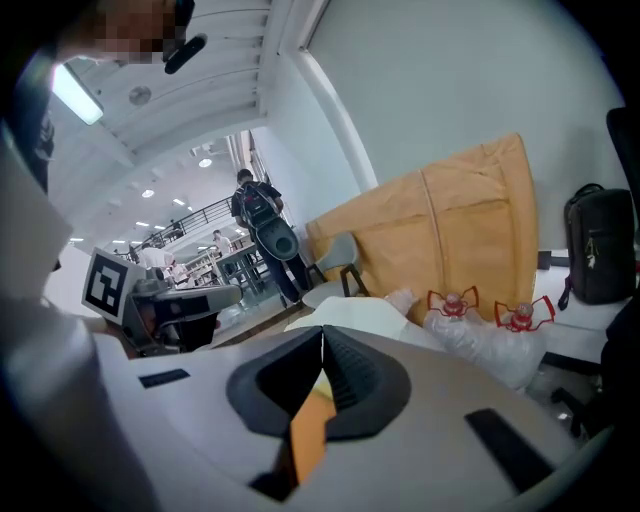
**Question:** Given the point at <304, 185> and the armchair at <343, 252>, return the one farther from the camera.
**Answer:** The point at <304, 185> is the more distant one.

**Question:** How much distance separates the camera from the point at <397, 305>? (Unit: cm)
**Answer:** The depth is 81.9 cm.

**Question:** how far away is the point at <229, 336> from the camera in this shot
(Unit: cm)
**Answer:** Close to 152.1 cm.

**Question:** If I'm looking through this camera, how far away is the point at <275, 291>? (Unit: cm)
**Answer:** Estimated at 226.0 cm.

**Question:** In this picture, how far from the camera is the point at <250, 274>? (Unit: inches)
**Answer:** It's roughly 96.7 in from the lens.

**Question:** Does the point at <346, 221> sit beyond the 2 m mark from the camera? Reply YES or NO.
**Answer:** NO

